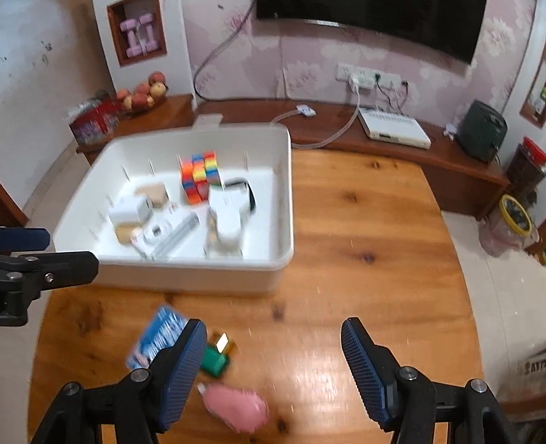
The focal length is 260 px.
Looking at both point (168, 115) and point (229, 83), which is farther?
point (229, 83)

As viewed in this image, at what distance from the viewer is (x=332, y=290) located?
0.294 metres

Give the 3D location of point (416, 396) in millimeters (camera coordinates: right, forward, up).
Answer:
(44, 54, -50)

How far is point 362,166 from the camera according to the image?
44.3 cm

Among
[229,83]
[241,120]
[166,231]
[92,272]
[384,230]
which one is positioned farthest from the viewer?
[229,83]

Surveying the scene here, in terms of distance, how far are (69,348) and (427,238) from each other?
21.40 inches

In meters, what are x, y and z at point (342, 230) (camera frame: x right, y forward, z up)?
(0.096, 0.351, -0.010)

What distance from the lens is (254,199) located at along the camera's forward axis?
38.4 cm

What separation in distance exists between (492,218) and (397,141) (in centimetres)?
70.7

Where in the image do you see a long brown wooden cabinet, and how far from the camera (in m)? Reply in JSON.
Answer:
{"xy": [396, 149], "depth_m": 0.985}

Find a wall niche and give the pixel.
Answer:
[138,31]

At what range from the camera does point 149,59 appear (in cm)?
95.3

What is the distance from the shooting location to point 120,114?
965mm

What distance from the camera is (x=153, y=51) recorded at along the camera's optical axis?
0.924 meters

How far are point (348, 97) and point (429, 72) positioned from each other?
47.4 cm

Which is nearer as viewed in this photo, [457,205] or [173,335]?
[173,335]

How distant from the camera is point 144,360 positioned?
0.678 feet

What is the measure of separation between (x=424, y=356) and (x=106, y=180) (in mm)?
527

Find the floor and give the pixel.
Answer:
(521, 295)

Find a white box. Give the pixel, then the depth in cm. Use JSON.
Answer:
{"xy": [394, 128], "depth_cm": 101.9}

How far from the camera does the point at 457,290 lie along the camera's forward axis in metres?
0.287
